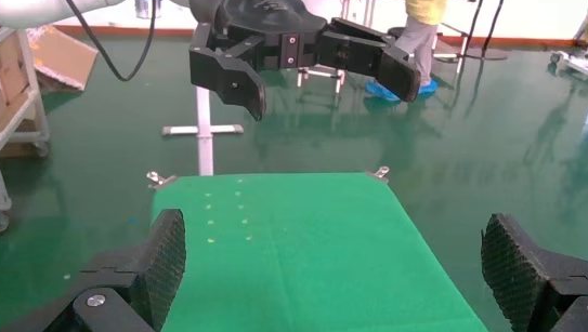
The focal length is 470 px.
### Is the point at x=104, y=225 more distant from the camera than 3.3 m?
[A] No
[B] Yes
[A]

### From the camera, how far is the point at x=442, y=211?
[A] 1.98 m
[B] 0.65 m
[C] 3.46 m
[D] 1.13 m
[A]

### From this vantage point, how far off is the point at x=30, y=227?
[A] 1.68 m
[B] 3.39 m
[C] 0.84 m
[A]

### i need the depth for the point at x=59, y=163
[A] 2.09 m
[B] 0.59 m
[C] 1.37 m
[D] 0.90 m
[A]

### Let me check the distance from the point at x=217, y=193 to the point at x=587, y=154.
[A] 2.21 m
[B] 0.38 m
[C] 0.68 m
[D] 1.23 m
[A]

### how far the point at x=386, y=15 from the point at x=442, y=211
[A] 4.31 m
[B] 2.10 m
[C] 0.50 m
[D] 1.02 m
[B]

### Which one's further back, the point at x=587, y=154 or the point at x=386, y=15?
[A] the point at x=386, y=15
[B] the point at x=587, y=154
[A]

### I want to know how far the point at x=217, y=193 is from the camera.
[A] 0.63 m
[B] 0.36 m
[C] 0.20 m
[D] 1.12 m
[D]

